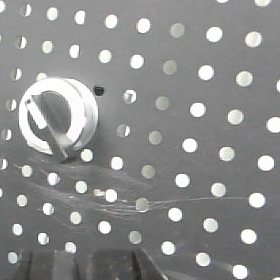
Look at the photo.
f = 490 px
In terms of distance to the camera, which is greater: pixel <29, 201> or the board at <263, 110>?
Pixel <29, 201>.
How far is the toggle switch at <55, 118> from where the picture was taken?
23.5 centimetres.
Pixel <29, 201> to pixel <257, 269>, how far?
11.9 centimetres.
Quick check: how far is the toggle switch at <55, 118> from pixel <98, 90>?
2.7 centimetres.
